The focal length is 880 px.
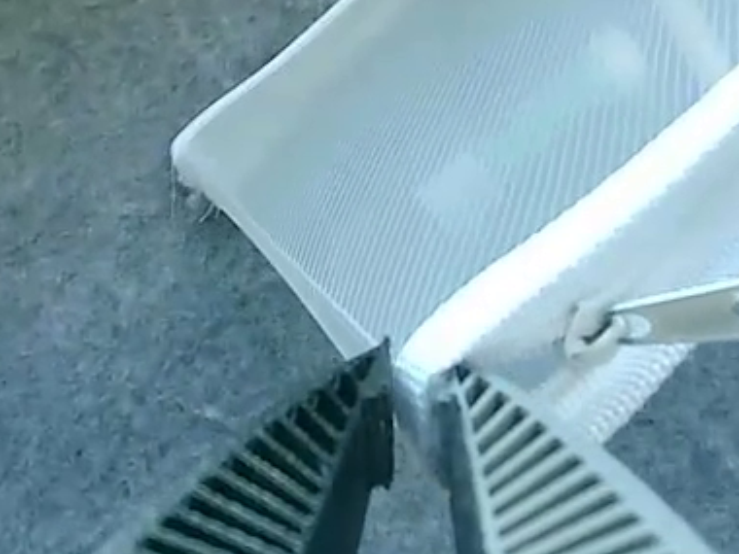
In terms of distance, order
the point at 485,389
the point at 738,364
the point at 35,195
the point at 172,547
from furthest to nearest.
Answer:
the point at 35,195 → the point at 738,364 → the point at 485,389 → the point at 172,547

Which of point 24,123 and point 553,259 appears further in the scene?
point 24,123

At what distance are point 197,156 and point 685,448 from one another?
0.177m

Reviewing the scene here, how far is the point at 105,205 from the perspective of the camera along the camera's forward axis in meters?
0.309

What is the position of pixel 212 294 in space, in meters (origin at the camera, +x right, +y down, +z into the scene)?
(-0.051, 0.006, 0.290)

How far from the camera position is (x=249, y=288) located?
0.287m

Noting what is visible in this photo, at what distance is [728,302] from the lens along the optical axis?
120mm

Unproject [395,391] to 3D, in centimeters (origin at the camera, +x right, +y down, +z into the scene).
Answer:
(0.4, 1.6, 12.1)

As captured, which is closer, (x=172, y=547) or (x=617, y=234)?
(x=172, y=547)

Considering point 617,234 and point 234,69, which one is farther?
point 234,69

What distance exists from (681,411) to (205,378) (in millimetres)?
145

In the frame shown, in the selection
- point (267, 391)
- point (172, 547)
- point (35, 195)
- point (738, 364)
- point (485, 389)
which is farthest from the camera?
point (35, 195)

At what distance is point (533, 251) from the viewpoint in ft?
0.406

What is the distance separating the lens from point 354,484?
107 millimetres

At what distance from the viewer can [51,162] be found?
0.320m

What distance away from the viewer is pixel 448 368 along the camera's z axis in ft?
0.388

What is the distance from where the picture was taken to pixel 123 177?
31.0 cm

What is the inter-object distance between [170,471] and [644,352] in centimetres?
18.5

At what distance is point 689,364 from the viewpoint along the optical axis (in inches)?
9.57

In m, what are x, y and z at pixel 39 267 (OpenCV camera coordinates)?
(-0.112, -0.004, 0.309)

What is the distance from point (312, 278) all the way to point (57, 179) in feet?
0.359

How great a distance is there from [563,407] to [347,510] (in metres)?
0.039

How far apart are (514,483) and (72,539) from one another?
220 millimetres
